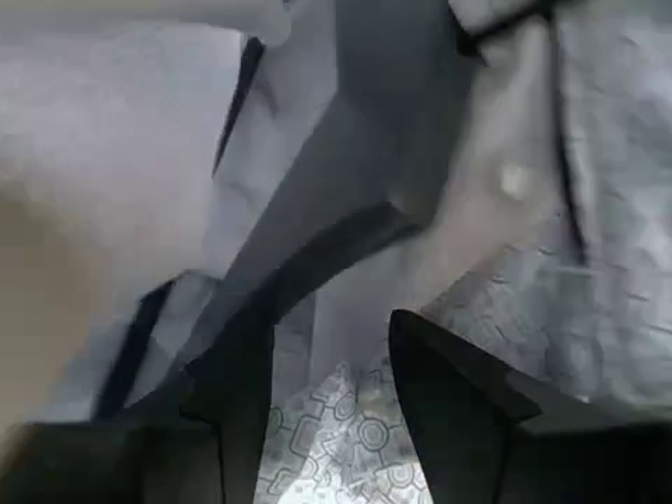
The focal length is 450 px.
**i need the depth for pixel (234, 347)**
0.080 m

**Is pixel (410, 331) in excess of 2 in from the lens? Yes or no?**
yes

